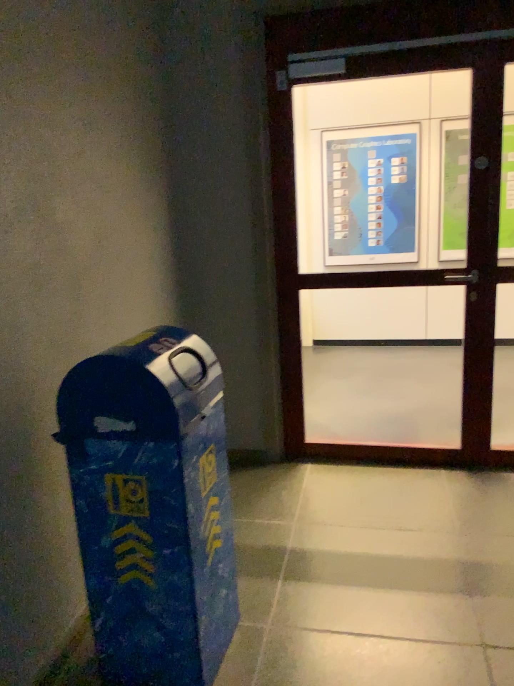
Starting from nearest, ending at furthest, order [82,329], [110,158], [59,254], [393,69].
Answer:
[59,254] < [82,329] < [110,158] < [393,69]

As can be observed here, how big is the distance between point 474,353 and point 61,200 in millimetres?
2106

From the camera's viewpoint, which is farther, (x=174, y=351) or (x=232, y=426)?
(x=232, y=426)

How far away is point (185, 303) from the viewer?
324cm

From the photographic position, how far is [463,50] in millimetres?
2686

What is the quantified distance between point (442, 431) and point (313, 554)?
1.63m

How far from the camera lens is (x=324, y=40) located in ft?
9.23

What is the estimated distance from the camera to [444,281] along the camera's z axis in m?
3.00

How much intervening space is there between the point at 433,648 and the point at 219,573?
2.47 ft

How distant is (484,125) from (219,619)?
2455 mm

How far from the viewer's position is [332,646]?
6.28ft

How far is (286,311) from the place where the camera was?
313cm

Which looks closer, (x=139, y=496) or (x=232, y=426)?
(x=139, y=496)

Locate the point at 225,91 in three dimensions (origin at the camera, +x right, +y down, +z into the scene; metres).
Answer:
(-0.16, -1.26, 2.92)

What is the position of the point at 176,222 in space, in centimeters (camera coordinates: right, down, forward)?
(-43, -62, 312)

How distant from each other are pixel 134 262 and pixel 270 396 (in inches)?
44.0

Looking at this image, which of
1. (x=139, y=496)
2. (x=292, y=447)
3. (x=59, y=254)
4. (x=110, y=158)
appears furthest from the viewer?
(x=292, y=447)

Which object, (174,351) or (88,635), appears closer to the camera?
(174,351)

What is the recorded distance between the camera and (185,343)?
174cm

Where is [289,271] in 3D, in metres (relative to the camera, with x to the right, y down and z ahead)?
(0.18, -0.36, 3.12)

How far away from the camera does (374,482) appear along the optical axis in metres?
3.04

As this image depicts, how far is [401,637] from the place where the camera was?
6.36 feet

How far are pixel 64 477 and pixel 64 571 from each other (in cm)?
32
